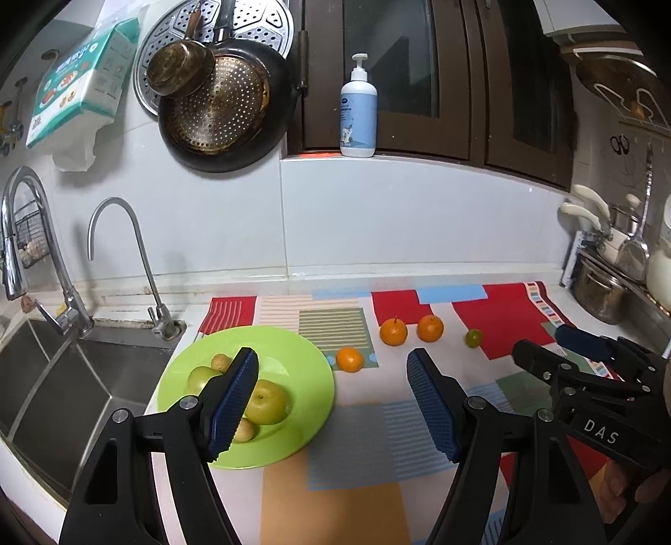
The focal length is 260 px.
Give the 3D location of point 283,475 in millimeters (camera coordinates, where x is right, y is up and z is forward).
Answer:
(-47, -183, 195)

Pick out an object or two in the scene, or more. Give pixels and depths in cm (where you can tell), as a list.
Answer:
- small green lime (473, 338): 34.3 cm
- steel sink (84, 377)
- green plate (294, 377): 30.1 cm
- pump bottle (357, 109): 33.6 cm

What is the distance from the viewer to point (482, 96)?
0.364 meters

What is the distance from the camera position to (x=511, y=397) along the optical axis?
0.257 metres

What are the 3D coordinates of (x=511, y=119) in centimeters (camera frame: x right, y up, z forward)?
(40.3, 37.3, 38.4)

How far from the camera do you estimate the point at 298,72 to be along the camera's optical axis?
33.0 centimetres

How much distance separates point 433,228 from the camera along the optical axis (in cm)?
44.1

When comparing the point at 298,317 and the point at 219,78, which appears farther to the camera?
the point at 298,317

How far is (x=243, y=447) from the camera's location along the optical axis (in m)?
0.209

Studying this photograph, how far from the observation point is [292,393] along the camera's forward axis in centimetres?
28.2

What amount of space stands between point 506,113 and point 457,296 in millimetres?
434

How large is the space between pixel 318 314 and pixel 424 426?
0.820ft

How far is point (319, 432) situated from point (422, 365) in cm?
19.5

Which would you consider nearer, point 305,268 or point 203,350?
point 203,350

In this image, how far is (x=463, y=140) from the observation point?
0.418 metres

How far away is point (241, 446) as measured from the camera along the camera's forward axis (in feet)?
0.689

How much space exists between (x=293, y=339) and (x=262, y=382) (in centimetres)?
11.1

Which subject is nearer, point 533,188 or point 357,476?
point 357,476
